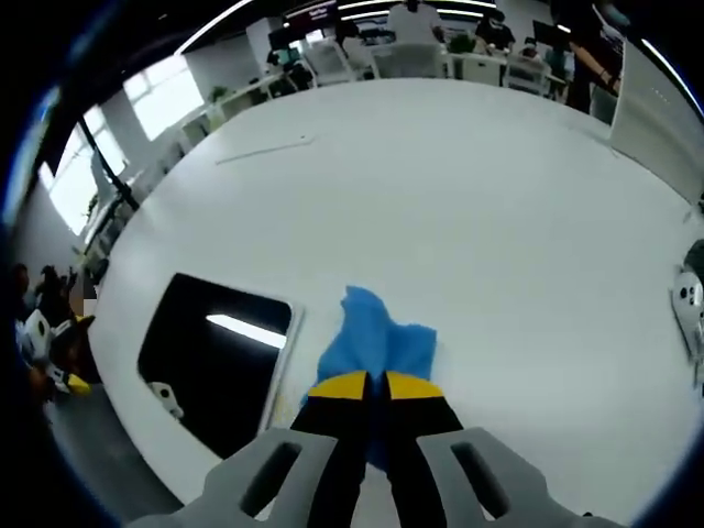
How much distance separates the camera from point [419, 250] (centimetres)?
20.5 centimetres
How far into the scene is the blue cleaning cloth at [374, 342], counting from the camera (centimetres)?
11.6 centimetres
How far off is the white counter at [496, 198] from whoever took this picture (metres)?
0.227 metres
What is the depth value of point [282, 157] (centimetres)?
37.1 centimetres
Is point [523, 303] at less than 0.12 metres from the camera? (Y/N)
N
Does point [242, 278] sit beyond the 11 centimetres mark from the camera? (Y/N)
Y
